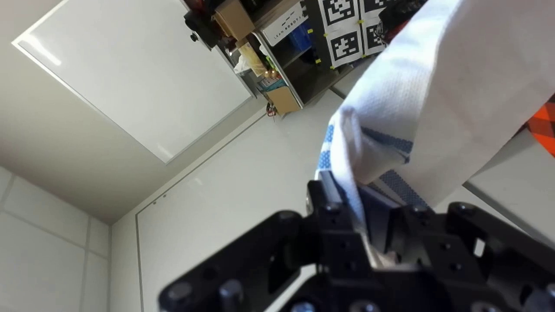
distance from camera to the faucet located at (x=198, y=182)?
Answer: I'd need a view that shows the faucet, and this one doesn't.
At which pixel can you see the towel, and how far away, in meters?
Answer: (x=481, y=73), 0.18 m
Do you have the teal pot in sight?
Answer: No.
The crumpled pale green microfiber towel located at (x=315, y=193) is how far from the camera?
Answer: I can't tell, because I don't see any crumpled pale green microfiber towel.
